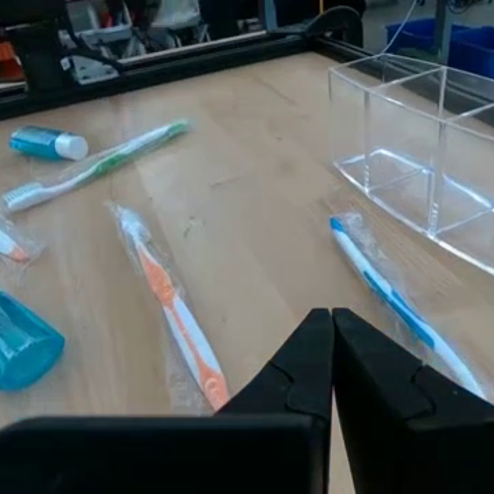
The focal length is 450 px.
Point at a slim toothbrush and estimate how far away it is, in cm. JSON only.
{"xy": [26, 196], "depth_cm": 35.6}
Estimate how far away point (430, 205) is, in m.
0.299
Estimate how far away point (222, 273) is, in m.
0.274
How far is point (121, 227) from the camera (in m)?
0.325
